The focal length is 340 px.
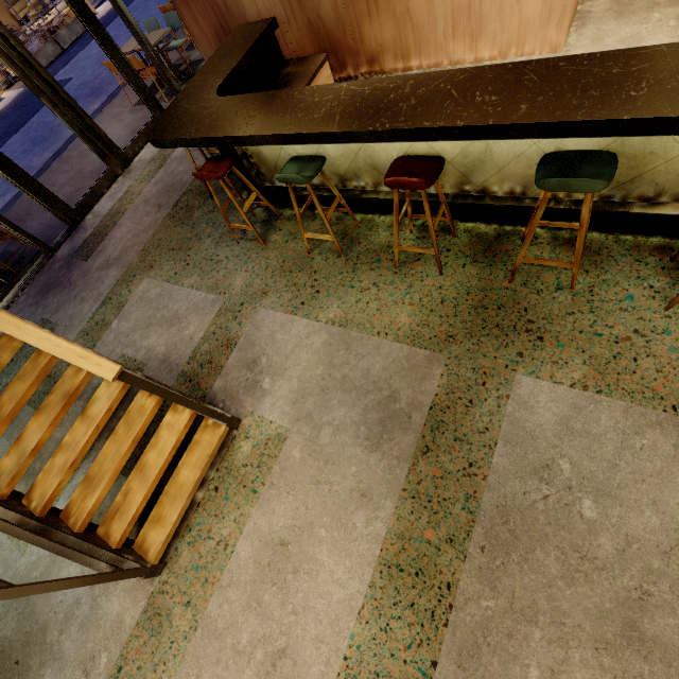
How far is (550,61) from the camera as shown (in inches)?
82.4

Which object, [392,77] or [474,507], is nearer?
[474,507]

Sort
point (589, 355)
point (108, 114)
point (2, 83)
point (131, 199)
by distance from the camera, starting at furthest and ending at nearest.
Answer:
point (2, 83) > point (108, 114) > point (131, 199) > point (589, 355)

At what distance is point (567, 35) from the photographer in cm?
390

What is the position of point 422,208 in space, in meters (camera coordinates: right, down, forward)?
(0.82, -1.29, 3.34)

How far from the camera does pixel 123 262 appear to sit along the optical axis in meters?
4.85

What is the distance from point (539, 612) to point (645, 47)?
320cm

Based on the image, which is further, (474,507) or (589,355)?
(589,355)

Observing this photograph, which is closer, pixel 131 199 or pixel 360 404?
pixel 360 404

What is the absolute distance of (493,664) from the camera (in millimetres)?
1843

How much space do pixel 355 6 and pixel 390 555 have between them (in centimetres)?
603

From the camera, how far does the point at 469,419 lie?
244cm

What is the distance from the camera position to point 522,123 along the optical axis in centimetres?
193

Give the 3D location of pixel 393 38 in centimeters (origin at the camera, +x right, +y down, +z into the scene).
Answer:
(70, -396, 446)

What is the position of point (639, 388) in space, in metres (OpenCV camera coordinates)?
(1.94, 0.32, 2.20)

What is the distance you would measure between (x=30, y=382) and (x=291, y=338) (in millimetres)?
2089

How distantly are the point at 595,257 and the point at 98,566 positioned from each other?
169 inches

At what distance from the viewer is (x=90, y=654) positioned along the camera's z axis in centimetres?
255

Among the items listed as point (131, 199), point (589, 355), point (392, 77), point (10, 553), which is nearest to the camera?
point (589, 355)

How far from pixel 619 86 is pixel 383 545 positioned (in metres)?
3.02

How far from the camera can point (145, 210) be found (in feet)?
17.5

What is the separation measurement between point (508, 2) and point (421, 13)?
3.21 ft

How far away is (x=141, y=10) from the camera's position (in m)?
13.6
